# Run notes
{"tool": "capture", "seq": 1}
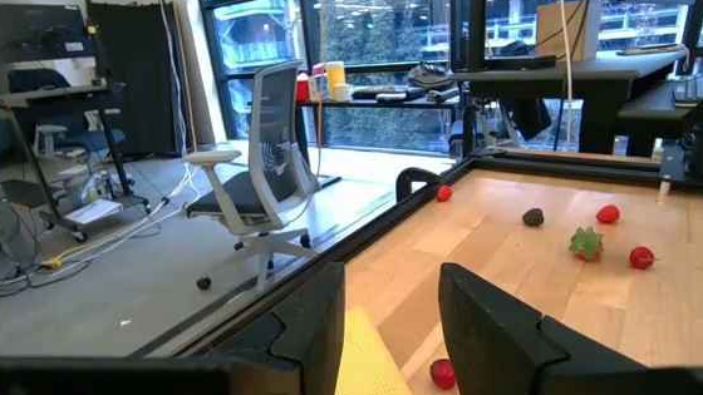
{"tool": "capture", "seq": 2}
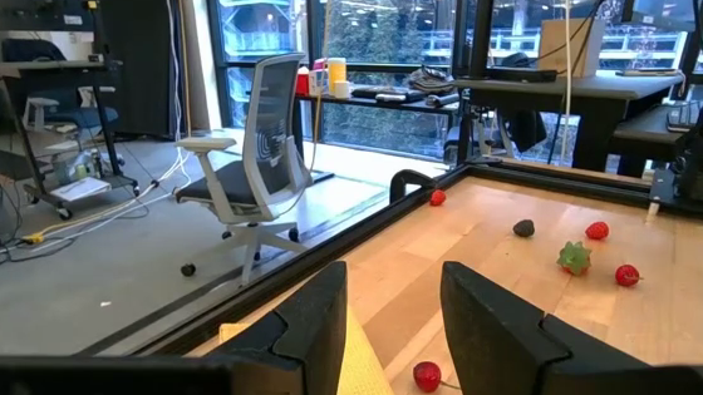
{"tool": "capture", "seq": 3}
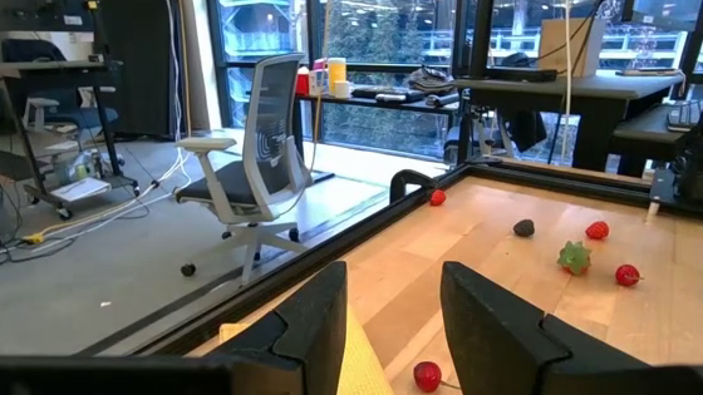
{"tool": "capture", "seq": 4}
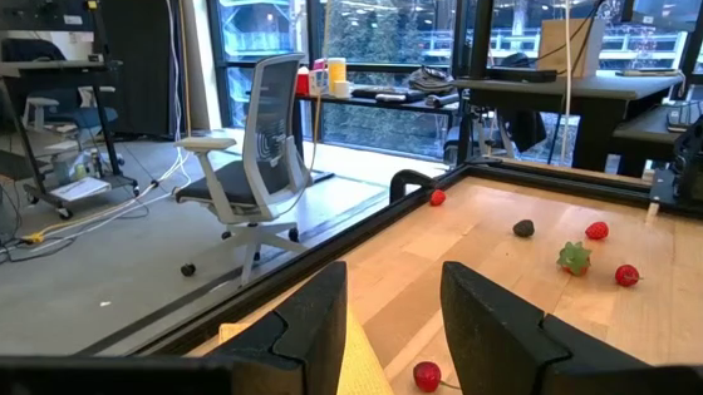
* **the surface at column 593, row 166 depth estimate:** 98.7 cm
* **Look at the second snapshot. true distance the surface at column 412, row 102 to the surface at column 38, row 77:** 244.5 cm
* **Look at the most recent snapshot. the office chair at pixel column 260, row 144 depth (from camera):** 178.4 cm
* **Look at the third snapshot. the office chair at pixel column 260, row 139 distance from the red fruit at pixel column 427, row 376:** 157.5 cm
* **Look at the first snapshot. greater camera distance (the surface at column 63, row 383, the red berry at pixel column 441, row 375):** the red berry at pixel column 441, row 375
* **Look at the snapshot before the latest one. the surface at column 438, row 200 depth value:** 66.7 cm
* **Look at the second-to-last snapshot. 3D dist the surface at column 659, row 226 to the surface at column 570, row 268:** 23.7 cm
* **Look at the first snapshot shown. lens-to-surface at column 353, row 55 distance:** 393.5 cm
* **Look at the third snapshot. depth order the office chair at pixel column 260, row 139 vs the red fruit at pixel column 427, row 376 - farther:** the office chair
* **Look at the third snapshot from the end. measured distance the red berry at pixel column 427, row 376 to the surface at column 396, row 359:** 4.2 cm
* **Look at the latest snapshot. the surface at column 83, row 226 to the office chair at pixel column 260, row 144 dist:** 164.3 cm
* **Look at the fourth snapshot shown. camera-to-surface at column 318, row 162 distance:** 393.4 cm
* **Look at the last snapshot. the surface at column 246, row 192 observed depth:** 179.9 cm
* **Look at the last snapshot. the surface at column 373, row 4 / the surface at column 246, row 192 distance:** 269.3 cm
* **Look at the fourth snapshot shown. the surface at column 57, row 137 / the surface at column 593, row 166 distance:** 367.8 cm
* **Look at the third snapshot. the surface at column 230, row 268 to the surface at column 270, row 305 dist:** 182.8 cm
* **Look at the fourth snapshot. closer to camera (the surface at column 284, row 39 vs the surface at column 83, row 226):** the surface at column 83, row 226
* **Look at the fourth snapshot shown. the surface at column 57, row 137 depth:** 320.3 cm
